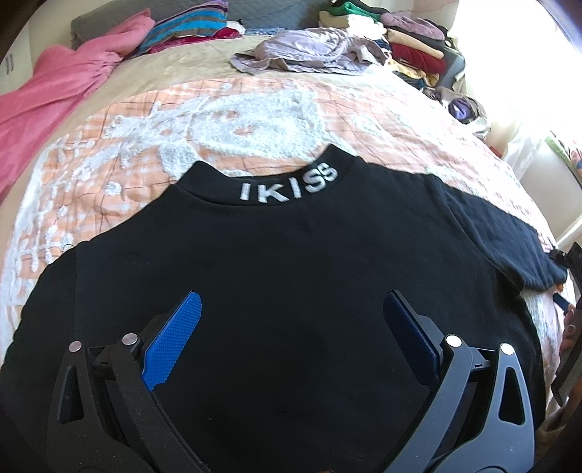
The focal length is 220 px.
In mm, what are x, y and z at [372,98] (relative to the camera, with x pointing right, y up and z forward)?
(170, 276, 384)

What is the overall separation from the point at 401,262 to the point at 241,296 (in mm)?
115

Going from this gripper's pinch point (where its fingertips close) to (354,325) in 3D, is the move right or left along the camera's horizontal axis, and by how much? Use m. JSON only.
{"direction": "right", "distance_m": 0.039}

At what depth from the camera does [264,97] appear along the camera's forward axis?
31.5 centimetres

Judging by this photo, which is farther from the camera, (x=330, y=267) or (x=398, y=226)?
(x=398, y=226)

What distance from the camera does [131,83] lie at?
43.0 centimetres

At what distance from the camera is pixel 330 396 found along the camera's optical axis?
0.308ft

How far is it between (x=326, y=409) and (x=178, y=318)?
0.290ft

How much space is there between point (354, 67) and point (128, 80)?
72.9 cm

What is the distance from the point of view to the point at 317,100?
322 millimetres

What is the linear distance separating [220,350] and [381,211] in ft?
0.518

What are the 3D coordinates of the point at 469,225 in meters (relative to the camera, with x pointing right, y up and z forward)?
(0.194, 0.007, 0.186)

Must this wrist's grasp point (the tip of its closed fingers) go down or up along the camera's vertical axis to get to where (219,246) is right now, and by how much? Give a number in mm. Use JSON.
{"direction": "up", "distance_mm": 25}

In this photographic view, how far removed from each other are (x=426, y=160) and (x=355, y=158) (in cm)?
14.7

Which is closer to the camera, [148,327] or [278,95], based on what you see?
[148,327]

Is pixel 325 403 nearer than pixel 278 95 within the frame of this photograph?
Yes

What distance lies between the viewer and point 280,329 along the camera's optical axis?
117 millimetres

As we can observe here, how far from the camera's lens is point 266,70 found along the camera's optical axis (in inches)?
17.06

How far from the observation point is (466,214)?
197mm

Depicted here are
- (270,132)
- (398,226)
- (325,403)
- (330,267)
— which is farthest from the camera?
(270,132)

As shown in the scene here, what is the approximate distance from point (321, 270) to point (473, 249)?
0.166 m

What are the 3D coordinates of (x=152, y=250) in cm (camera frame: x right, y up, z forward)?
(-9.4, -1.3, 13.0)

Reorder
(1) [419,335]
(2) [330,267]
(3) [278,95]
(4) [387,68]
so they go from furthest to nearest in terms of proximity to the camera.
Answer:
(4) [387,68], (3) [278,95], (2) [330,267], (1) [419,335]

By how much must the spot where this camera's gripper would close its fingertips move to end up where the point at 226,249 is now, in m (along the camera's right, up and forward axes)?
(-0.041, 0.023, 0.010)

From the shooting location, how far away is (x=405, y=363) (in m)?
0.108

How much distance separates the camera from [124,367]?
1.86 inches

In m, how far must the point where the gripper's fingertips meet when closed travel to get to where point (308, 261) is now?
0.023
